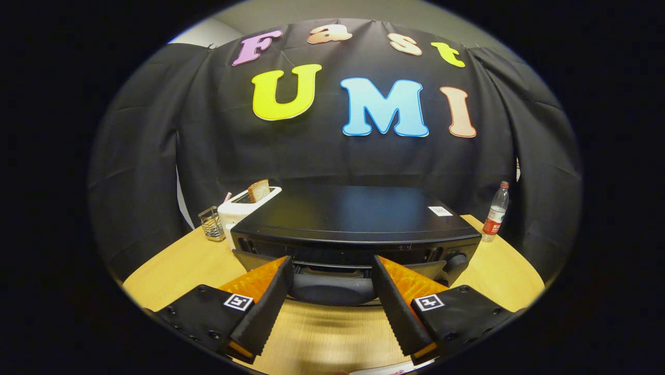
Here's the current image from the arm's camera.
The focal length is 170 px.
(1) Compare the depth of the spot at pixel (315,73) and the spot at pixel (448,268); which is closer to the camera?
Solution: I'd say the spot at pixel (448,268).
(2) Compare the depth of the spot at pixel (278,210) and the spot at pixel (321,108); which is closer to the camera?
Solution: I'd say the spot at pixel (278,210).
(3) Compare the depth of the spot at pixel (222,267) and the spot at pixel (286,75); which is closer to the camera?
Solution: I'd say the spot at pixel (222,267).
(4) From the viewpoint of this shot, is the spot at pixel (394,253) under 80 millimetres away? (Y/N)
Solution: N
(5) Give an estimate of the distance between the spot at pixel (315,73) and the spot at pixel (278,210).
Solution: Straight line: 666 millimetres.
